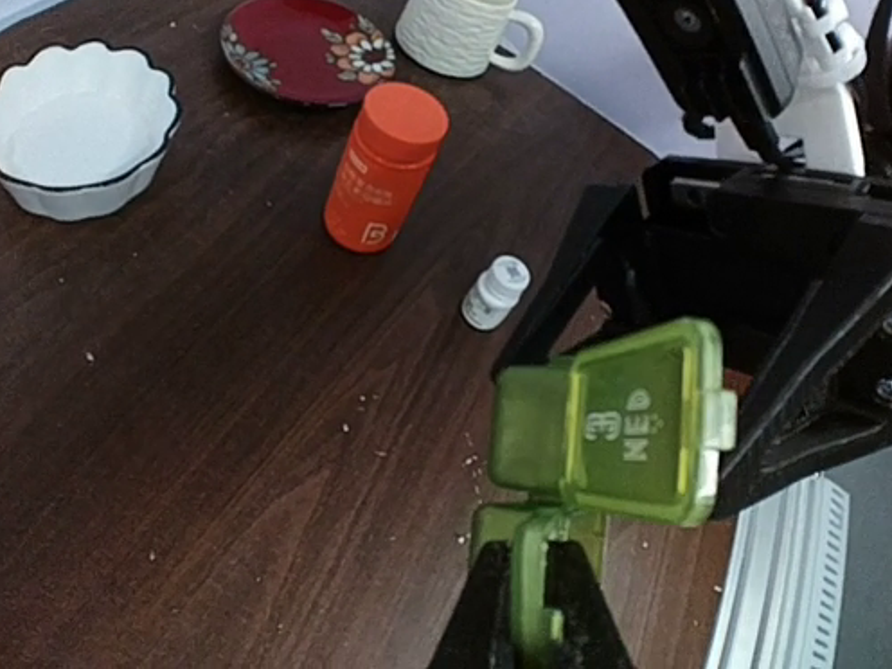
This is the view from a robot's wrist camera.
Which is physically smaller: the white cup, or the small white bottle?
The small white bottle.

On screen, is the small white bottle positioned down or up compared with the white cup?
Down.

